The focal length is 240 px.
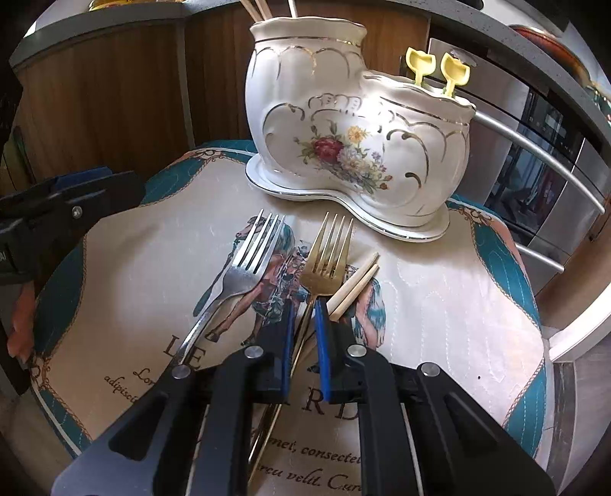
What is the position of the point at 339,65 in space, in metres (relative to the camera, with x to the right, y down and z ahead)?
(0.023, -0.115, 0.111)

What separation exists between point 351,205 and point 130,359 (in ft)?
0.608

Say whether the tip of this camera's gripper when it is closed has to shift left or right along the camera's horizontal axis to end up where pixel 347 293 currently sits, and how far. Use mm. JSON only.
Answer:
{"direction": "right", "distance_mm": 27}

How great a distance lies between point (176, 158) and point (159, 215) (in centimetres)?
37.1

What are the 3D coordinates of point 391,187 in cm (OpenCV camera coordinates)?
(5.5, -3.9, 13.5)

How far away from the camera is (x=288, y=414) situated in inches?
3.71

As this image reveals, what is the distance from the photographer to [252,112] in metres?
0.146

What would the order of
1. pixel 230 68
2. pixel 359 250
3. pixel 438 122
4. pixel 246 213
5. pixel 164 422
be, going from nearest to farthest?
pixel 164 422
pixel 438 122
pixel 359 250
pixel 246 213
pixel 230 68

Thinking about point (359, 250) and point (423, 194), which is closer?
point (423, 194)

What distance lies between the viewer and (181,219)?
18.5 centimetres

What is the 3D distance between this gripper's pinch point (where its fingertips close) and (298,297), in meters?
0.015

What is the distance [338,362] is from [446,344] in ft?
0.302

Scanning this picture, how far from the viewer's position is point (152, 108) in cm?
33.4

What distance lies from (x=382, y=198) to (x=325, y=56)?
0.100 meters

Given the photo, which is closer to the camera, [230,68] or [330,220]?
[330,220]

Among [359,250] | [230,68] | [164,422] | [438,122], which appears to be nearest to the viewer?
[164,422]

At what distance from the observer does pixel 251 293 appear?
5.58 inches

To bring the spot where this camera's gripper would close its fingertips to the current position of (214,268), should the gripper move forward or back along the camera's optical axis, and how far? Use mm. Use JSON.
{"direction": "forward", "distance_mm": 24}

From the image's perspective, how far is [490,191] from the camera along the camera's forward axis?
1.155 feet

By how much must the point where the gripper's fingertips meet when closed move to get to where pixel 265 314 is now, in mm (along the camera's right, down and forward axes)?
(-23, 1, 3)

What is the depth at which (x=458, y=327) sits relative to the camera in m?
0.126

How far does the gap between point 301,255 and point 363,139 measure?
89 millimetres

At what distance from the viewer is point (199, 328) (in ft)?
0.402

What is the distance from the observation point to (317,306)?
0.374 feet

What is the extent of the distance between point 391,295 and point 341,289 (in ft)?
0.112

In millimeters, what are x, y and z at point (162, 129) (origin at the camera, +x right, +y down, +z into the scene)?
(-298, -257, 388)
